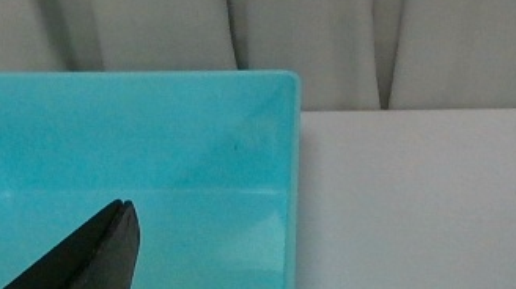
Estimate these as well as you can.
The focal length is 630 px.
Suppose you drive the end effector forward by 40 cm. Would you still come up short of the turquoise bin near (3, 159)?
Nope.
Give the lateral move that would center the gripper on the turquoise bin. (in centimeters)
Left 24.4 cm.
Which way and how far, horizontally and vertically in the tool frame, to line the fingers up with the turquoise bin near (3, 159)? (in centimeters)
Left 24.4 cm, down 21.5 cm.
